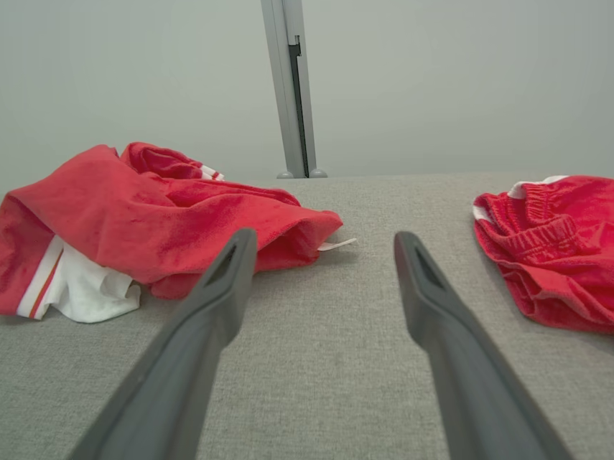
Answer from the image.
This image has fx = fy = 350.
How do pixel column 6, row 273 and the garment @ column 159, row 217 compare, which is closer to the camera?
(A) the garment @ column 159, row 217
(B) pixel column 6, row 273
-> (A) the garment @ column 159, row 217
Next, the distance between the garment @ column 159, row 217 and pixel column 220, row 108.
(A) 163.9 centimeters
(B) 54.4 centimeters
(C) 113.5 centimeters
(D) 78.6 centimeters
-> (B) 54.4 centimeters
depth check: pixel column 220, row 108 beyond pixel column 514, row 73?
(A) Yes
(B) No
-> (A) Yes
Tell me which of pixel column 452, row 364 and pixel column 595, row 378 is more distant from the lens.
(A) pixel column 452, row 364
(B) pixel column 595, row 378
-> (B) pixel column 595, row 378
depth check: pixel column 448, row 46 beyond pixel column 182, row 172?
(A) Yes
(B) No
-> (A) Yes
